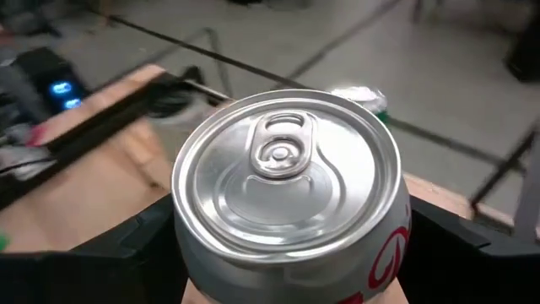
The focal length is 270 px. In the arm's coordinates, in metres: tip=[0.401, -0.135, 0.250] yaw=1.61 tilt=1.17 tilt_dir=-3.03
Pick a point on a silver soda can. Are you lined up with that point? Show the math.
Silver soda can: pixel (288, 169)
Spot straight below the gripper: (295, 196)
Error right in the picture ≈ 0.000 m
Error up in the picture ≈ -0.017 m (measured in the arm's xy plane; from this camera angle, the point appears above the landing spot)
Picture right, in the arm's axes = (cos(yaw), sin(yaw)) = (cos(1.61), sin(1.61)) = (-0.039, 0.999)
Picture up, in the arm's axes = (-sin(yaw), cos(yaw)) = (-0.999, -0.039)
Move = error right * picture right + error up * picture up = 0.000 * (-0.039, 0.999) + (-0.017) * (-0.999, -0.039) = (0.017, 0.001) m
Goal = tip + move = (0.401, -0.135) + (0.017, 0.001) = (0.418, -0.134) m
Length of the move = sqrt(0.017^2 + 0.001^2) = 0.017 m
Lined up (within 0.02 m)? 0.017 < 0.02, so yes
